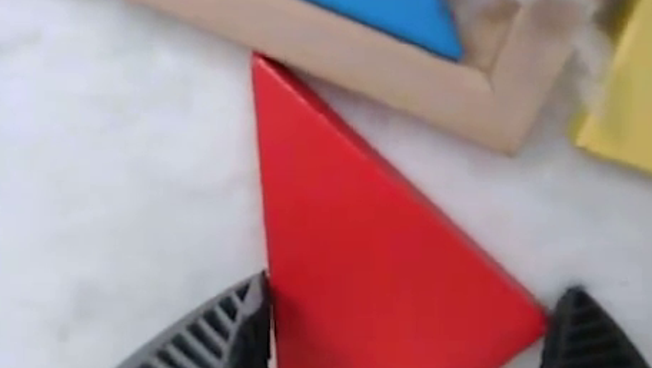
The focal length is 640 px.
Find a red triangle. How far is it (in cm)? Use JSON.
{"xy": [398, 317], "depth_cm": 11.8}
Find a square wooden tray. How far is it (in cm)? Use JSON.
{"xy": [486, 102], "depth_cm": 9.8}
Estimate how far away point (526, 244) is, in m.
0.116
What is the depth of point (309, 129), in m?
0.108
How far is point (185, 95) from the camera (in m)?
0.117
